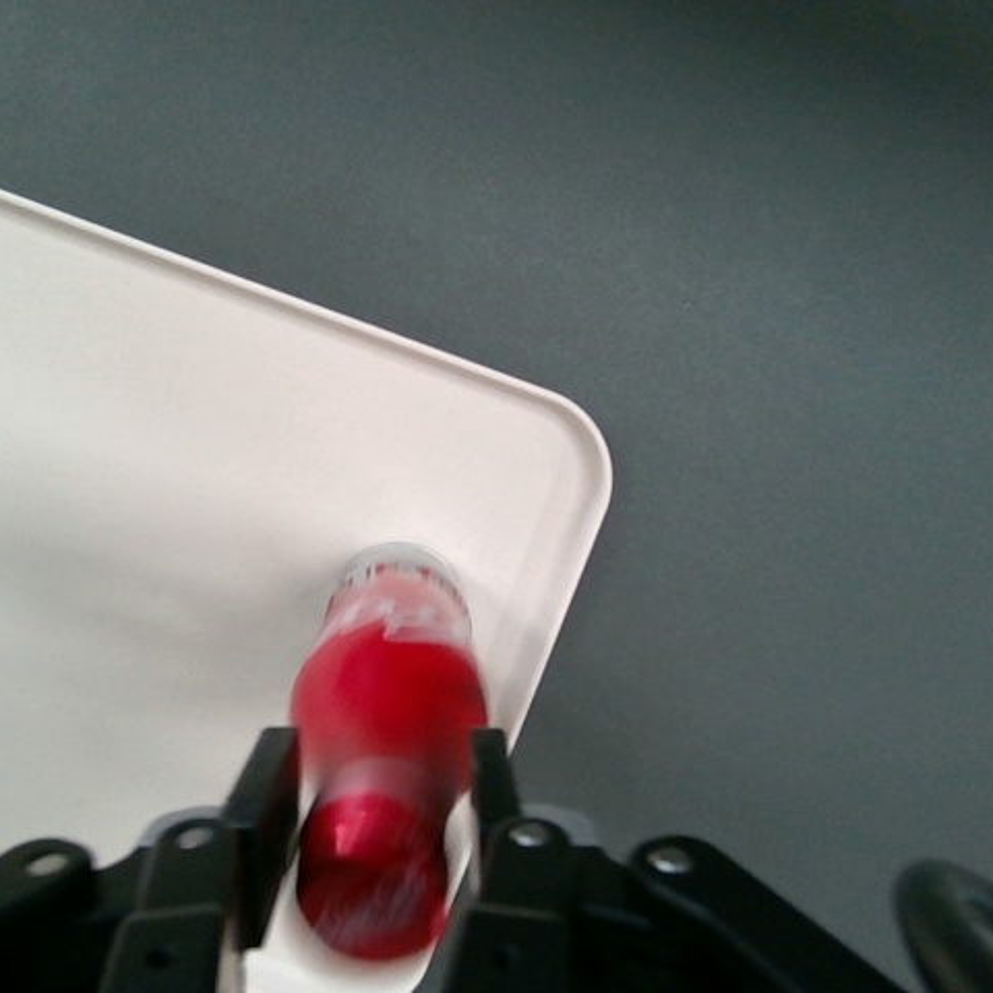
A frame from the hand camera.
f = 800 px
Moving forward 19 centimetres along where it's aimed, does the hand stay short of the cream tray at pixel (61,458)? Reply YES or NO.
NO.
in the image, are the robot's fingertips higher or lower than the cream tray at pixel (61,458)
In the image, the robot's fingertips appear lower than the cream tray at pixel (61,458).
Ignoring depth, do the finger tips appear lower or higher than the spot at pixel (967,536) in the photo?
The finger tips are lower in the photo.
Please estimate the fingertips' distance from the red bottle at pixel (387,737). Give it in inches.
The red bottle at pixel (387,737) is 0.4 inches away.
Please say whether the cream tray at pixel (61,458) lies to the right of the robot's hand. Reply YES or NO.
NO.
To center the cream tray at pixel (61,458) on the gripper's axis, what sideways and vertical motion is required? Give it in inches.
In the end effector's frame, pointing the fingers straight at the cream tray at pixel (61,458) calls for a shift of 4.9 inches left and 2.0 inches up.
